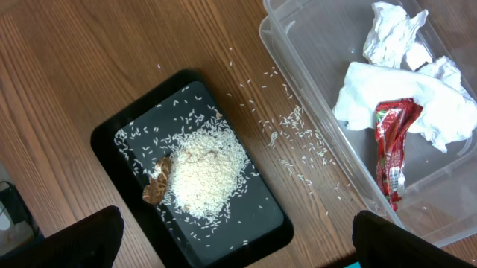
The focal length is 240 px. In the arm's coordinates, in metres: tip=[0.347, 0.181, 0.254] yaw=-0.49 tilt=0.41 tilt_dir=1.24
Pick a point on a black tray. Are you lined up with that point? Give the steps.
Black tray: at (264, 228)
Going straight down, the gripper lands at: (250, 148)
Gap right in the picture ≈ 0.021 m
Gap up in the picture ≈ -0.119 m
Picture right, in the arm's axes = (cos(yaw), sin(yaw)) = (cos(-0.49), sin(-0.49)) = (0.882, -0.471)
Picture up, in the arm's axes = (-sin(yaw), cos(yaw)) = (0.471, 0.882)
Move = gap right × picture right + gap up × picture up = 0.021 × (0.882, -0.471) + (-0.119) × (0.471, 0.882) = (-0.038, -0.115) m
New position = tip + move = (0.347, 0.181) + (-0.038, -0.115) = (0.309, 0.066) m
Length of the move = √((-0.038)² + (-0.115)²) = 0.121 m
Lined up (within 0.02 m)? 0.121 ≥ 0.02, so no
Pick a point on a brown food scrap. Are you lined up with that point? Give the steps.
Brown food scrap: at (154, 190)
Going straight down, the gripper lands at: (250, 148)
Gap right in the picture ≈ -0.137 m
Gap up in the picture ≈ -0.060 m
Picture right, in the arm's axes = (cos(yaw), sin(yaw)) = (cos(-0.49), sin(-0.49)) = (0.882, -0.471)
Picture up, in the arm's axes = (-sin(yaw), cos(yaw)) = (0.471, 0.882)
Move = gap right × picture right + gap up × picture up = -0.137 × (0.882, -0.471) + (-0.060) × (0.471, 0.882) = (-0.149, 0.012) m
New position = tip + move = (0.347, 0.181) + (-0.149, 0.012) = (0.198, 0.193) m
Length of the move = √((-0.149)² + 0.012²) = 0.149 m
Lined up (within 0.02 m)? 0.149 ≥ 0.02, so no
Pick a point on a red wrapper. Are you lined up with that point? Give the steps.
Red wrapper: at (398, 112)
Going straight down, the gripper lands at: (250, 148)
Gap right in the picture ≈ 0.182 m
Gap up in the picture ≈ 0.052 m
Picture right, in the arm's axes = (cos(yaw), sin(yaw)) = (cos(-0.49), sin(-0.49)) = (0.882, -0.471)
Picture up, in the arm's axes = (-sin(yaw), cos(yaw)) = (0.471, 0.882)
Move = gap right × picture right + gap up × picture up = 0.182 × (0.882, -0.471) + 0.052 × (0.471, 0.882) = (0.185, -0.040) m
New position = tip + move = (0.347, 0.181) + (0.185, -0.040) = (0.532, 0.141) m
Length of the move = √(0.185² + (-0.040)²) = 0.189 m
Lined up (within 0.02 m)? 0.189 ≥ 0.02, so no
